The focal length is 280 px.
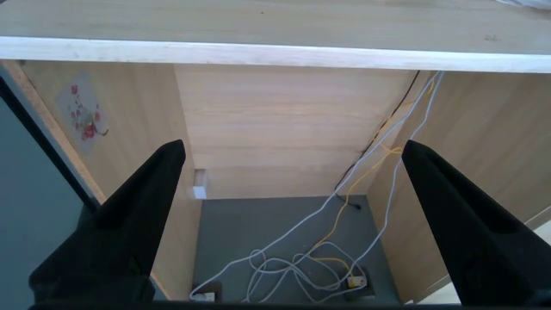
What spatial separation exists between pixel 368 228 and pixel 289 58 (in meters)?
1.155

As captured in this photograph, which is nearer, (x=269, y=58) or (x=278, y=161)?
(x=269, y=58)

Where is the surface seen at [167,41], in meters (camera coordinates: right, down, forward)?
(-0.075, -0.085, 0.200)

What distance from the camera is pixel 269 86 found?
0.860 m

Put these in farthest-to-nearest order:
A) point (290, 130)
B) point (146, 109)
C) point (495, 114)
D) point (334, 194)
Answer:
point (334, 194) > point (290, 130) > point (495, 114) > point (146, 109)

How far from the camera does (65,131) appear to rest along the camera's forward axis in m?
0.276

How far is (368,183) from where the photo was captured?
4.161 feet

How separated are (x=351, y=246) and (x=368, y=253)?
73mm

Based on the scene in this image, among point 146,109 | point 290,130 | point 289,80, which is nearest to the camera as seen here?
point 146,109

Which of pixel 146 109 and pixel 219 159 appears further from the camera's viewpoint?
pixel 219 159

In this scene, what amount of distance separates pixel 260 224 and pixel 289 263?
7.99 inches

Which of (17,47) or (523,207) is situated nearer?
(17,47)

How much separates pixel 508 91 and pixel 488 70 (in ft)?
1.814

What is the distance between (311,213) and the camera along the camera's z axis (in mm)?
1261

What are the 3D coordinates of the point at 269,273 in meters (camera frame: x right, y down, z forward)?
(-0.016, 0.426, 1.102)

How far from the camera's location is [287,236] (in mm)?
1191

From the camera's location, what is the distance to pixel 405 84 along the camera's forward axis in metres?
0.893

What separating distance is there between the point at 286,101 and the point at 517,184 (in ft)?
2.026

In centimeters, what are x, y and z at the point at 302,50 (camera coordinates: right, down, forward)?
(2.1, -8.1, 20.8)

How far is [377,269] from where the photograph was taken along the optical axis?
1.137 meters

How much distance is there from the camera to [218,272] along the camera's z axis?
1091 mm

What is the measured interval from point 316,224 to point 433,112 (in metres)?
0.632

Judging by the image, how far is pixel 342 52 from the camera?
0.689 feet
